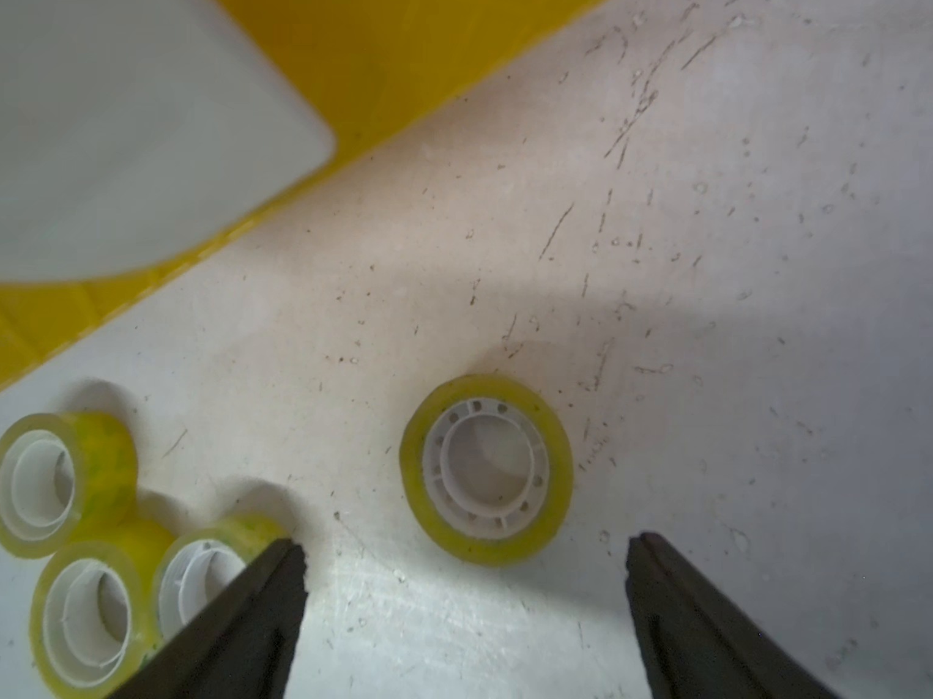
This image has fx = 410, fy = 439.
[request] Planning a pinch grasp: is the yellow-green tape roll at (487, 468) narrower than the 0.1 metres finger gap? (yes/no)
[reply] yes
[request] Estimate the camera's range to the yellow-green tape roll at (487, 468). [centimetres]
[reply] Seen from the camera, the yellow-green tape roll at (487, 468) lies at a depth of 13 centimetres.
